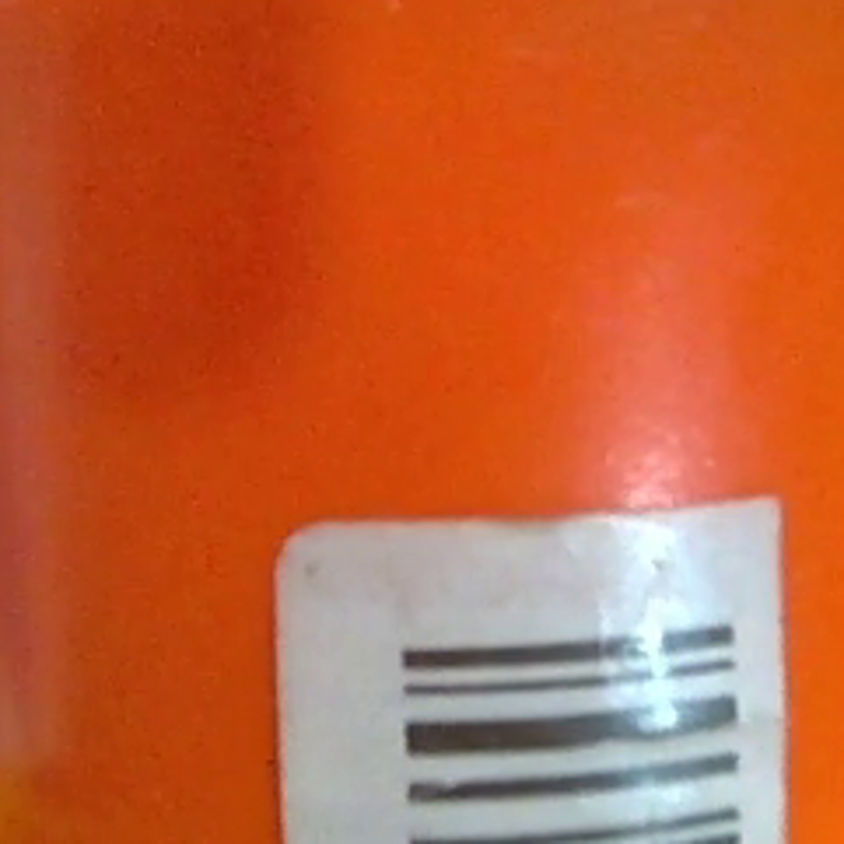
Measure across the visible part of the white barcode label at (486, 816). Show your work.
Physical size ≈ 2.0 cm
Edges: (286, 820), (783, 812)
Size in the image = √((783 − 286)² + (820 − 812)²) = 497 px
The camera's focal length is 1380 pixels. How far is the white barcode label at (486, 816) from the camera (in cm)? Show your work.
Distance = focal length × physical size / size in the image = 1380 × 2.0 / 497 = 5.6 cm
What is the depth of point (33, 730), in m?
0.060
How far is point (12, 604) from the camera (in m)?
0.061
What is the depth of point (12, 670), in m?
0.061
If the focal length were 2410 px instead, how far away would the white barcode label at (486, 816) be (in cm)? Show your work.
Distance = focal length × physical size / size in the image = 2410 × 2.0 / 497 = 9.7 cm
